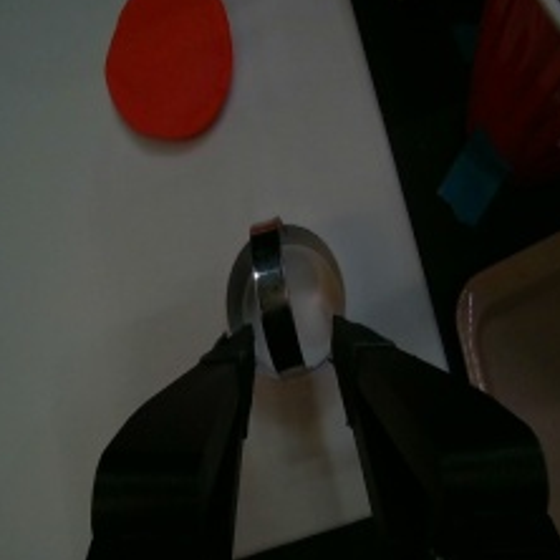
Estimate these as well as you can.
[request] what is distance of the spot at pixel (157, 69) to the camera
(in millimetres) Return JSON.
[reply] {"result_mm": 239}
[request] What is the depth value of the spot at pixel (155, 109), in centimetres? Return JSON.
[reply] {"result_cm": 23.8}
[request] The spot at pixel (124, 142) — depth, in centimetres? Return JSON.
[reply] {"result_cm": 25.0}
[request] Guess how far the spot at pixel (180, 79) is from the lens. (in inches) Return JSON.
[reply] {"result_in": 9.3}
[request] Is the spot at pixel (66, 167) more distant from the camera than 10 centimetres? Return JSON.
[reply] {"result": true}
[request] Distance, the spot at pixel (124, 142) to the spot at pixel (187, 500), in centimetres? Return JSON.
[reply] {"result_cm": 22.1}
